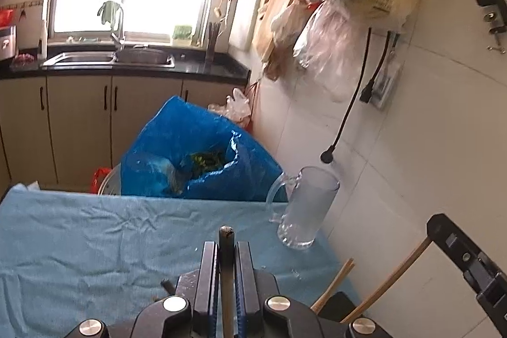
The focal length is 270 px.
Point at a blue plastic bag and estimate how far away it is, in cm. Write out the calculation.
Pixel: (156, 165)
Edges: (132, 144), (267, 151)
Size in the image = √((267 − 132)² + (151 − 144)²) = 135 px
Actual size ≈ 39.5 cm
Depth = focal length × actual size ÷ size in the image = 270 × 39.5 ÷ 135 = 79.0 cm
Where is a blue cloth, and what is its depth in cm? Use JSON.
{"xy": [56, 259], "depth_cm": 38.0}
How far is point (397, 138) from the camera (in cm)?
50.2
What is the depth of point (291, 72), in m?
0.950
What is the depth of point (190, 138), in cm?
80.7
